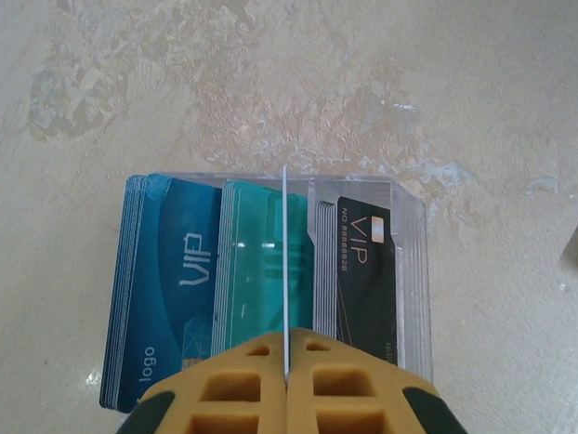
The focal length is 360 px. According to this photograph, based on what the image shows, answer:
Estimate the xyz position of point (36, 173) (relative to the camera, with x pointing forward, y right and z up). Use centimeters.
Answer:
(24.3, -17.3, 3.0)

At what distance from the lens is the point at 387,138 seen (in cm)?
19.7

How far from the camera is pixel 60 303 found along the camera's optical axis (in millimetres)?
219

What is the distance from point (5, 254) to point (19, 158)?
67mm

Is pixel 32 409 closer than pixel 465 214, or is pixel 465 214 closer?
pixel 465 214

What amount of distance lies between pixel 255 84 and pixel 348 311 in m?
0.150

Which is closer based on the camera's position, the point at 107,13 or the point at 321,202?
the point at 321,202

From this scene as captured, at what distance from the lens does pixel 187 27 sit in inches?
9.47

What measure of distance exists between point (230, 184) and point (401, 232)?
0.093 meters

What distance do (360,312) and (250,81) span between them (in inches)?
6.06

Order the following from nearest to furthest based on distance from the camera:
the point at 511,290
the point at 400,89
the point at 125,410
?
the point at 125,410 < the point at 511,290 < the point at 400,89

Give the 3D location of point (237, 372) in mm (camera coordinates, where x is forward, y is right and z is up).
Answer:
(71, -10, -31)

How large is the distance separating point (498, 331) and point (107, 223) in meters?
0.223

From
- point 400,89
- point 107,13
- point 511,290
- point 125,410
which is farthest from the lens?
point 107,13

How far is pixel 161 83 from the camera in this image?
0.774ft

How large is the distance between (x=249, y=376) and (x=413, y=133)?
16.3 cm

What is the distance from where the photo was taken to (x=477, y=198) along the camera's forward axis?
0.597 feet

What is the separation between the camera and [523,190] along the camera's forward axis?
0.178 m

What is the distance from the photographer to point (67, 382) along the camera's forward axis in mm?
208

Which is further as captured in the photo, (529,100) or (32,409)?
(32,409)

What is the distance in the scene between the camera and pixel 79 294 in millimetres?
217

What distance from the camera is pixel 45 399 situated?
0.208 metres

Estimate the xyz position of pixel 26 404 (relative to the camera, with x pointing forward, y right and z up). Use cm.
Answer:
(21.0, -15.5, -11.1)
